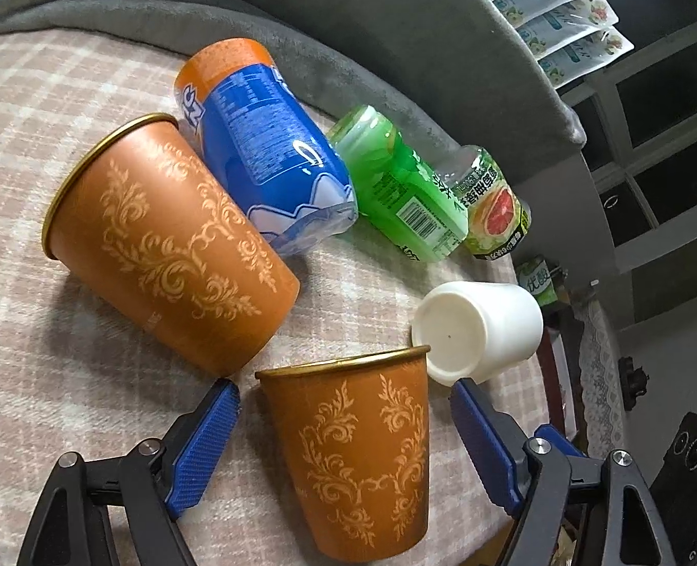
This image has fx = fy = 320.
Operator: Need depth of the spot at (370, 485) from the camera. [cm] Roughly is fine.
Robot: Roughly 9 cm.
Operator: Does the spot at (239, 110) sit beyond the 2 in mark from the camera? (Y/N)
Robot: Y
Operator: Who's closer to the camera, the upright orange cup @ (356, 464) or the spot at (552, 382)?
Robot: Pretty sure it's the upright orange cup @ (356, 464).
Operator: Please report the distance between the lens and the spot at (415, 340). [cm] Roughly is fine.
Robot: 21 cm or so.
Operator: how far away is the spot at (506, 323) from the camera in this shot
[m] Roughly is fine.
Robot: It's 0.18 m away.
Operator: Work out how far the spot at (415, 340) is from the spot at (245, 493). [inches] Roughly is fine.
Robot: The distance is about 6 in.
